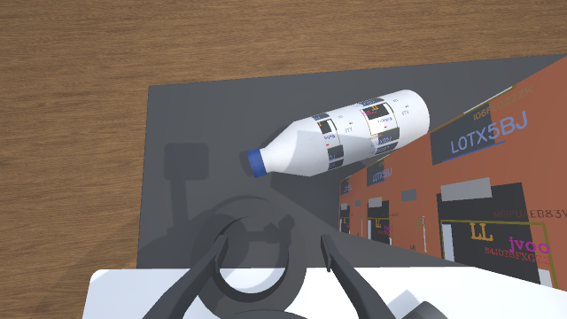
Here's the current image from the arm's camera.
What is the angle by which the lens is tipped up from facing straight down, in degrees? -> approximately 15 deg
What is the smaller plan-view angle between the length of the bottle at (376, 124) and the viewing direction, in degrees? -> approximately 68 deg
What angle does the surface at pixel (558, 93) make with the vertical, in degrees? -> approximately 0 deg
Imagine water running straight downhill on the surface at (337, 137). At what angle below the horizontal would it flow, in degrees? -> approximately 14 deg
